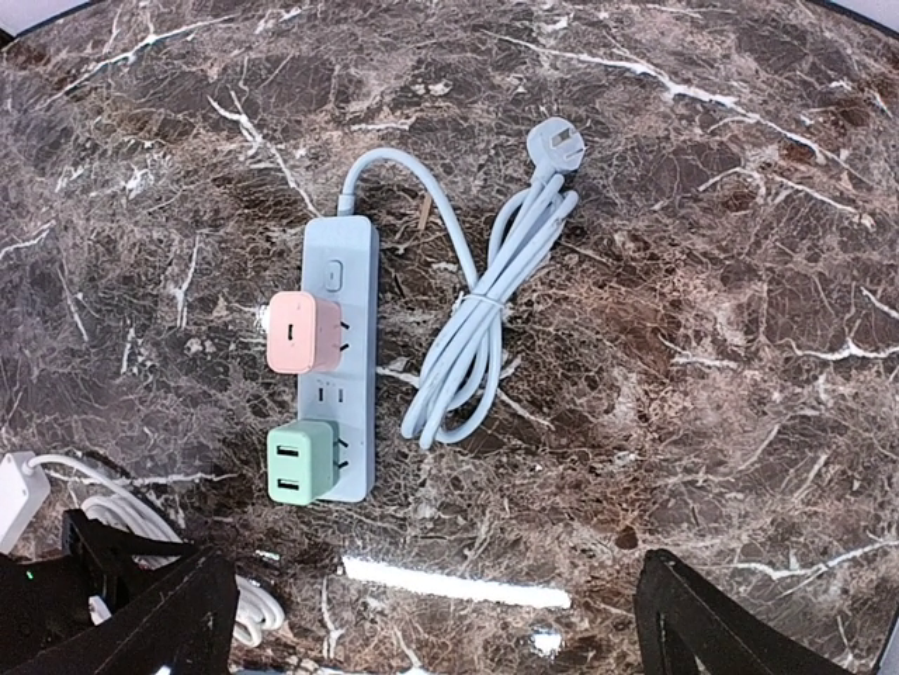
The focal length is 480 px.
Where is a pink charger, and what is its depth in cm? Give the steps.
Position in the image: (304, 322)
Opposite edges: (304, 291), (304, 373)
Apparent span = 373 - 291 = 82 px
Physical span ~ 4.2 cm
Depth = focal length * physical span / apparent span = 480 * 4.2 / 82 = 24.6 cm
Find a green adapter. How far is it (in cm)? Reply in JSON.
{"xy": [304, 470], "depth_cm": 23.4}
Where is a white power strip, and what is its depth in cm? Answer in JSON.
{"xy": [342, 249], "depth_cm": 28.4}
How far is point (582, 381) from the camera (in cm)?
28.9
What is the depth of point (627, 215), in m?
0.29
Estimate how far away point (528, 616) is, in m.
0.28
